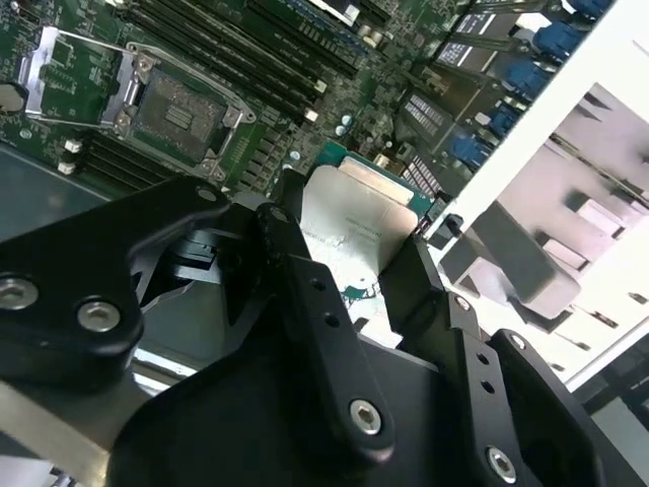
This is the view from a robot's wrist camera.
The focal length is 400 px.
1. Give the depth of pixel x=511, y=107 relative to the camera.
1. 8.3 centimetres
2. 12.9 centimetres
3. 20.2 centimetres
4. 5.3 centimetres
3
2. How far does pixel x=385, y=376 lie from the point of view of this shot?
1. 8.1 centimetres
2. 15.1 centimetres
1
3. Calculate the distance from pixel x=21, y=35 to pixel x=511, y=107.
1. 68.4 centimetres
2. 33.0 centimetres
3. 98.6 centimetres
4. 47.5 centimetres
2
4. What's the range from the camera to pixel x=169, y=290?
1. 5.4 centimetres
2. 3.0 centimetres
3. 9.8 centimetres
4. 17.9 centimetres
3
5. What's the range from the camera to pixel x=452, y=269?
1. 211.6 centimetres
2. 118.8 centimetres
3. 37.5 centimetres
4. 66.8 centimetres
3
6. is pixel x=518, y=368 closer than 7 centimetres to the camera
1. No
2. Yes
1
